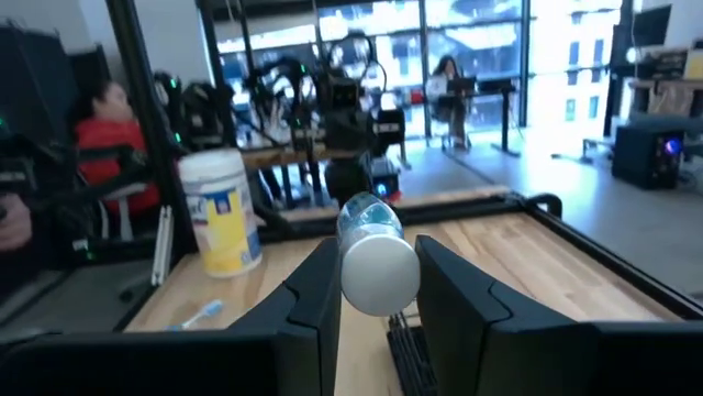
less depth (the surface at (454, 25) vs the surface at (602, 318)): surface at (602, 318)
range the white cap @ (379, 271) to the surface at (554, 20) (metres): 5.6
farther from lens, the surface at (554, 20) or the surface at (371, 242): surface at (554, 20)
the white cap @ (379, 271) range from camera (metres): 0.1
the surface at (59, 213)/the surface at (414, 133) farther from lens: surface at (414, 133)
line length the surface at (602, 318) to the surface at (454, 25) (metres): 4.8
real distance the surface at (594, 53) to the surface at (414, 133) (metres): 2.6
